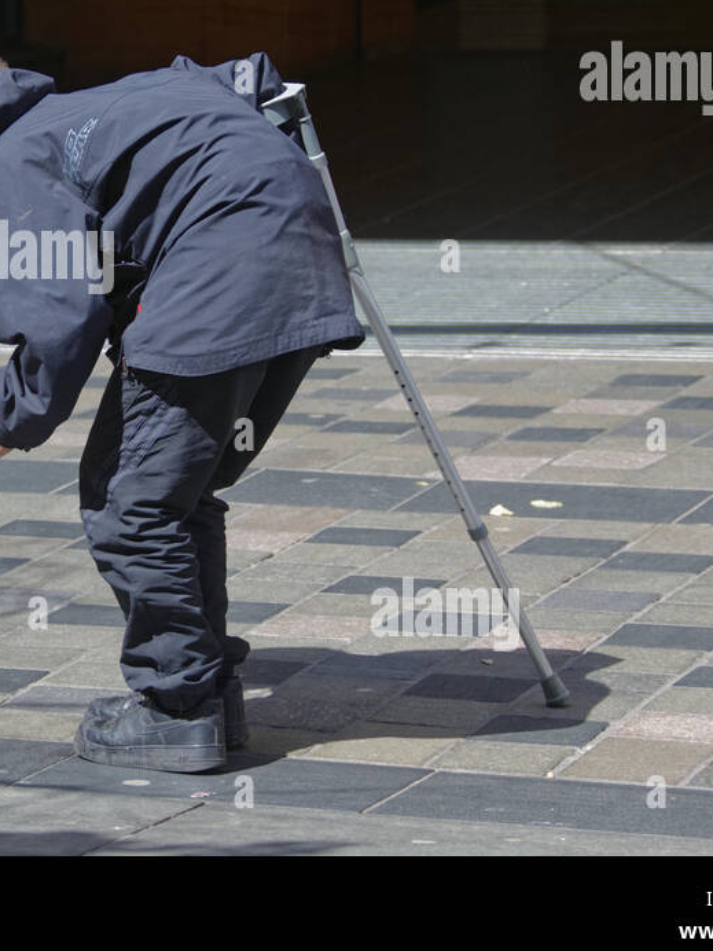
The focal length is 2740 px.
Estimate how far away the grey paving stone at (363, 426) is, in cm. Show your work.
Opposite edges: (328, 426), (412, 429)
Real size ≈ 25.7 cm
Apparent size = √((412 − 328)² + (429 − 426)²) = 84 px
Distance = focal length × real size ÷ apparent size = 2740 × 25.7 ÷ 84 = 838.3 cm
